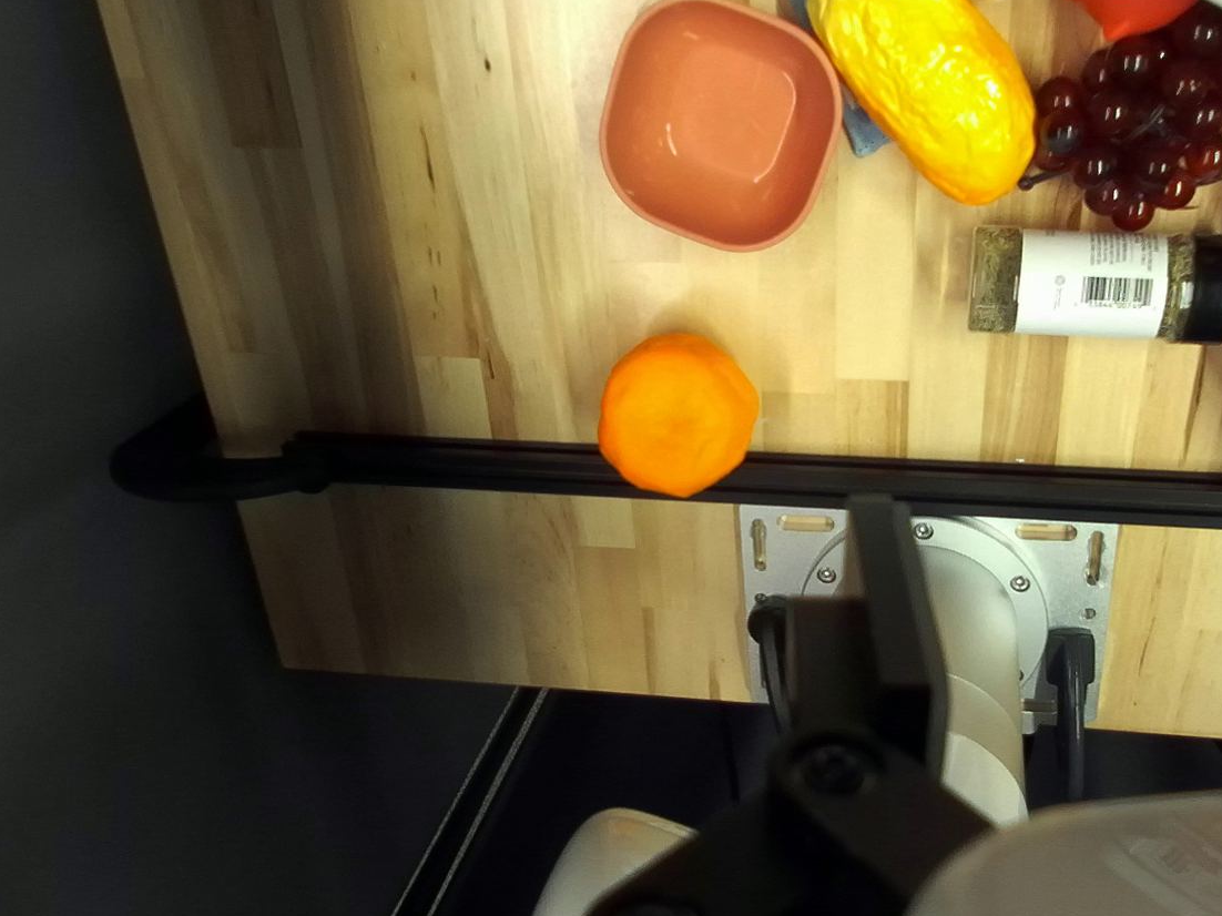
<question>Do you know how wide the pink bowl seen at (725, 87) is? Report lengths in mm. No need to be exact. Say it as you would aloud.</question>
<answer>ninety-five millimetres</answer>
